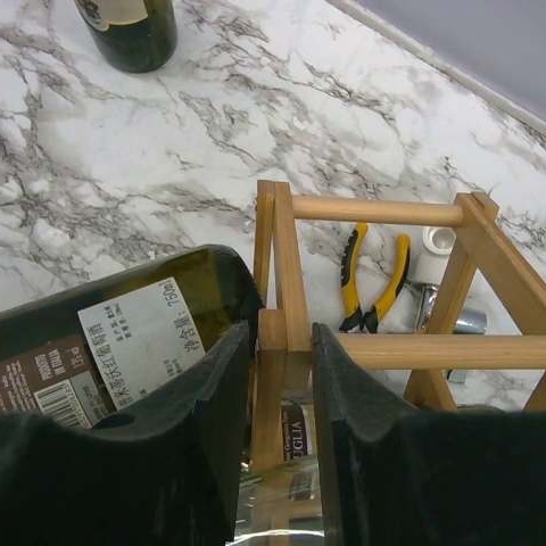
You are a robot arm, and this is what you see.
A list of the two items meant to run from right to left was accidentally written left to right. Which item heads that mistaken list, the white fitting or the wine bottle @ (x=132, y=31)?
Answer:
the wine bottle
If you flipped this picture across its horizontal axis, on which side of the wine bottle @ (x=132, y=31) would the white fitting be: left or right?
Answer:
right
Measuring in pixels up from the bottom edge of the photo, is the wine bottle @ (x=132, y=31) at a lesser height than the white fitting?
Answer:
no
